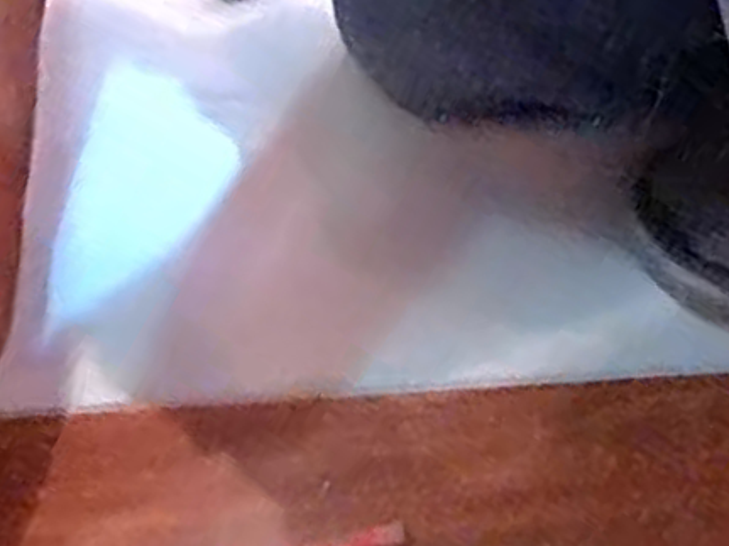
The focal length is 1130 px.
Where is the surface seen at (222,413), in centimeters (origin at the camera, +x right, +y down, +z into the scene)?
(-5.9, 5.8, 46.7)

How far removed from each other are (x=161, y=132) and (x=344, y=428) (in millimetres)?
175

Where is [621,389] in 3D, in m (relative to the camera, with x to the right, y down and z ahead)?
(0.109, 0.050, 0.472)

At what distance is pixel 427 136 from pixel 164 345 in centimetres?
15.5

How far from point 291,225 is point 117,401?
0.111 meters

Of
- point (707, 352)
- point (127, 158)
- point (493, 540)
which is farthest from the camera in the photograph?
point (127, 158)

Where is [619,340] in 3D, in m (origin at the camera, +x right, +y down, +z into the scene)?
(0.111, 0.029, 0.484)

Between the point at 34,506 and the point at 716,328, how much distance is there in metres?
0.293

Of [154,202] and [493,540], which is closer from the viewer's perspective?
[493,540]

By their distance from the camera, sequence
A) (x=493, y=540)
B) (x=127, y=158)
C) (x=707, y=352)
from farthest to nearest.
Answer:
(x=127, y=158) > (x=707, y=352) > (x=493, y=540)

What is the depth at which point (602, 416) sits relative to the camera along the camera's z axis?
46.6cm

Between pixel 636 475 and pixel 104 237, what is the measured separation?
0.254 m

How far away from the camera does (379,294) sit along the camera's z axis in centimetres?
49.8

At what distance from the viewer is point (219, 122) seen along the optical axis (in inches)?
21.33

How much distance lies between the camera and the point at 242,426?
1.523ft

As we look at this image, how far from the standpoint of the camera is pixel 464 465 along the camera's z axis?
45.5 centimetres

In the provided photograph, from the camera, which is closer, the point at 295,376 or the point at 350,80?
the point at 295,376

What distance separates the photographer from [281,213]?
0.515m

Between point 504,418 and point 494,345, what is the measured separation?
3.5 centimetres

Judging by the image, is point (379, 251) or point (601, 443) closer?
point (601, 443)

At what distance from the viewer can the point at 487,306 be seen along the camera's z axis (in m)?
0.496

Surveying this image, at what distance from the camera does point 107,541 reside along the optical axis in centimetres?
43.3

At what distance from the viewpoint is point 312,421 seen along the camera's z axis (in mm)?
468
